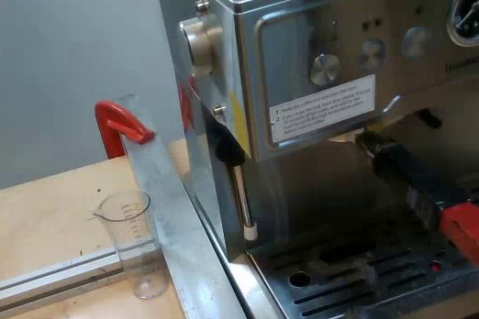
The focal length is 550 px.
Operator: Turn this picture through a full turn: is the holder seen at (406, 176) then on the right or left of it?
Robot: Right
Operator: If this photo were printed on thin paper, held up to a light and viewed from the back, on which side would the red clamp be: right or left?
Robot: Right
